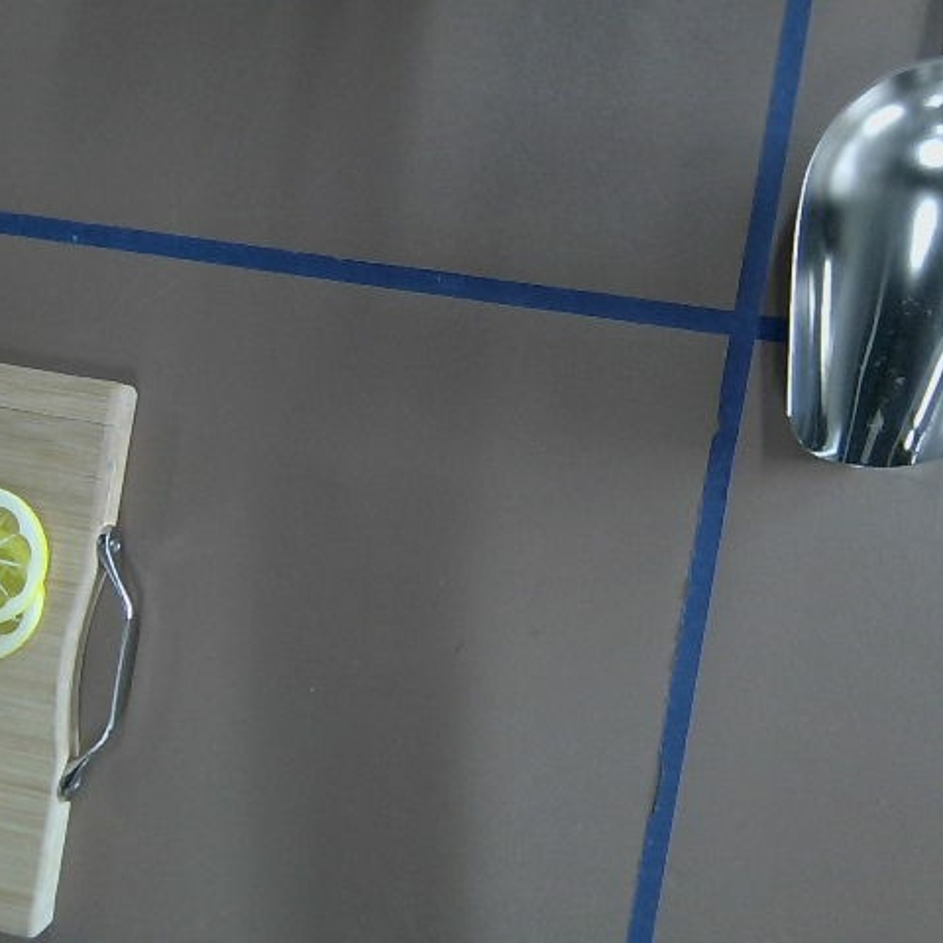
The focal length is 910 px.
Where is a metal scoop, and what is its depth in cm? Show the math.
Pixel: (920, 264)
Edge pixels: (918, 63), (918, 460)
Size in pixels = 460 - 63 = 397 px
Real size ~ 14.4 cm
Depth = focal length * real size / size in pixels = 910 * 14.4 / 397 = 33.0 cm
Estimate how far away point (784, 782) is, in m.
0.369
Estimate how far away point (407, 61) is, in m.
0.385
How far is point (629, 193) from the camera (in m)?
0.375
